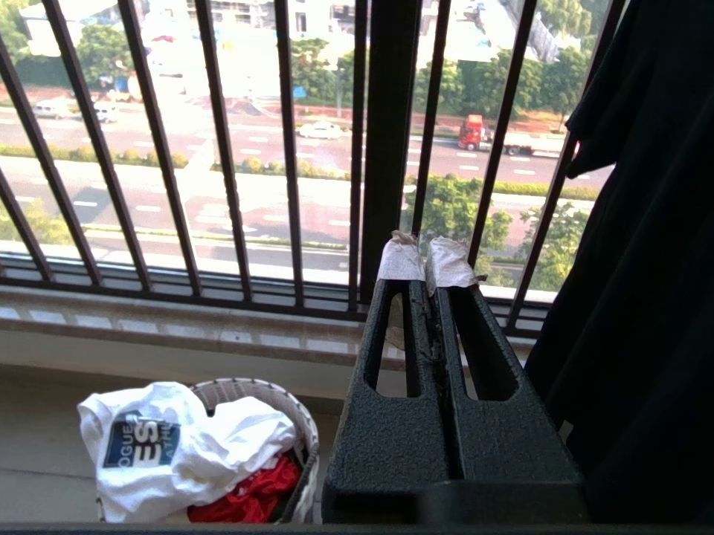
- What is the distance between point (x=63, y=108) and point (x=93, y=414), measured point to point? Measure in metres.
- 0.563 metres
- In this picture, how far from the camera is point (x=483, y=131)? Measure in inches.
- 33.5 inches
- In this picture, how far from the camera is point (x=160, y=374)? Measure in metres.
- 1.289 metres
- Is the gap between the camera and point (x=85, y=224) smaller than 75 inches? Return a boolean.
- true
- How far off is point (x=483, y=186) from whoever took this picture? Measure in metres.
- 0.913 metres
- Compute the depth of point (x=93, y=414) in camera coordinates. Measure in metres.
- 0.865 metres
